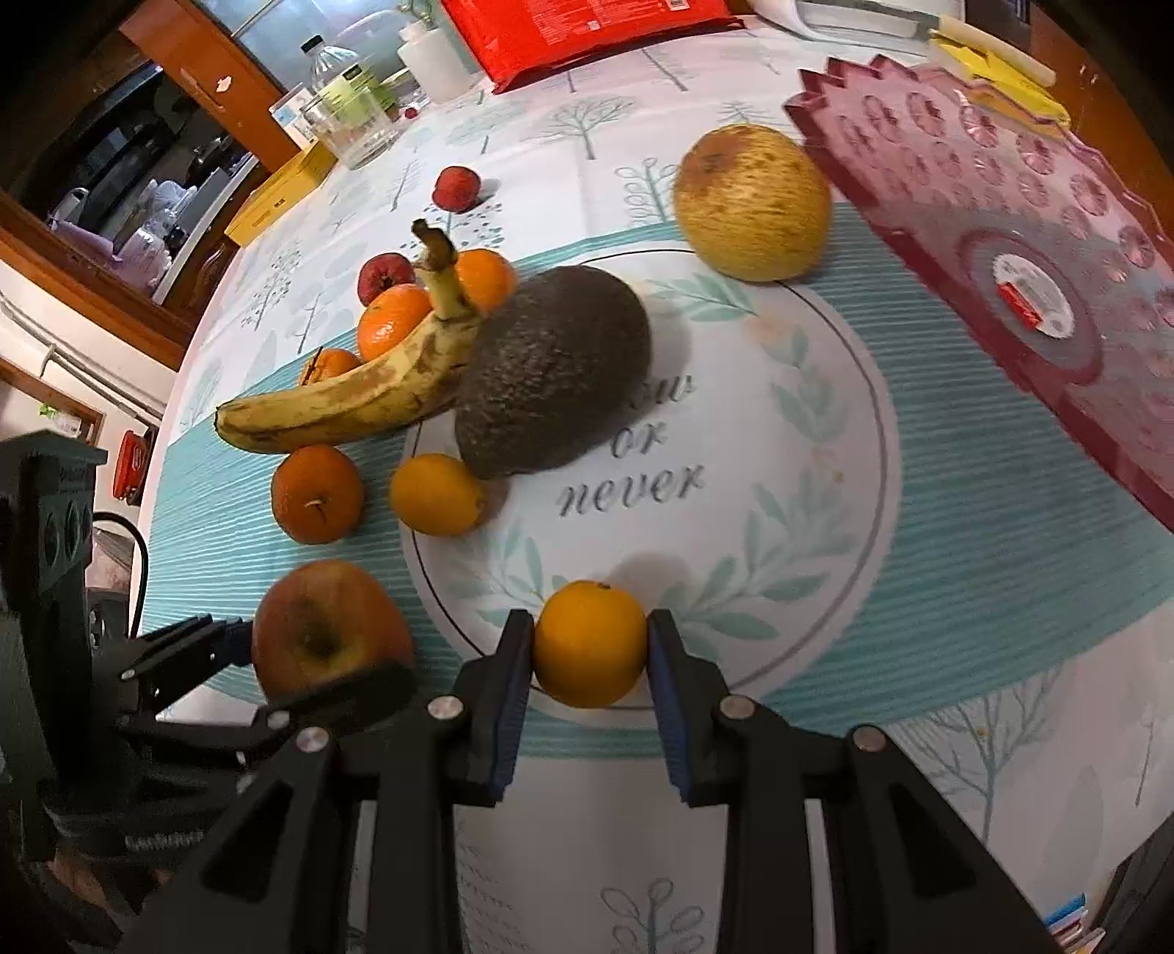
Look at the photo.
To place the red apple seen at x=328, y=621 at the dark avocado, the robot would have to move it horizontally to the right in the image.
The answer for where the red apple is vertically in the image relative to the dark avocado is down.
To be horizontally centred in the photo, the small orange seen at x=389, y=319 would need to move right.
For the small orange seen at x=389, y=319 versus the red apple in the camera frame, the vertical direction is up.
